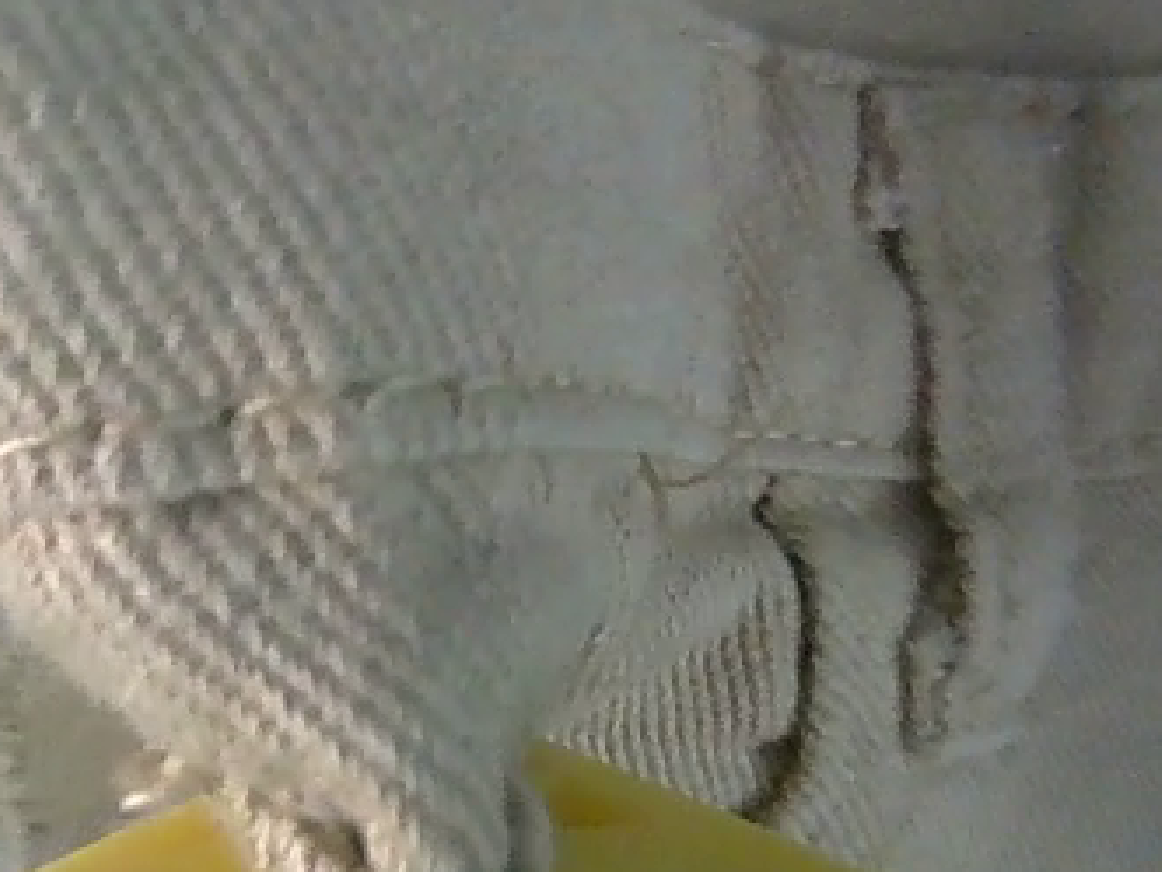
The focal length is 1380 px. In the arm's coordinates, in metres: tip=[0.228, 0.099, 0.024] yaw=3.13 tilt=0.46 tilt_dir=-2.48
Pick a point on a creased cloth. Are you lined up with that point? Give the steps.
Creased cloth: pixel (260, 19)
Going straight down, the gripper lands at: (351, 726)
Offset right in the image ≈ -0.013 m
Offset up in the image ≈ 0.053 m
Image right, in the arm's axes = (cos(yaw), sin(yaw)) = (cos(3.13), sin(3.13)) = (-1.000, 0.012)
Image up, in the arm's axes = (-sin(yaw), cos(yaw)) = (-0.012, -1.000)
Move = offset right × image right + offset up × image up = -0.013 × (-1.000, 0.012) + 0.053 × (-0.012, -1.000) = (0.012, -0.053) m
Target = tip + move = (0.228, 0.099) + (0.012, -0.053) = (0.240, 0.046) m
Distance to move = √(0.012² + (-0.053)²) = 0.054 m
Lined up (within 0.02 m)? 0.054 ≥ 0.02, so no
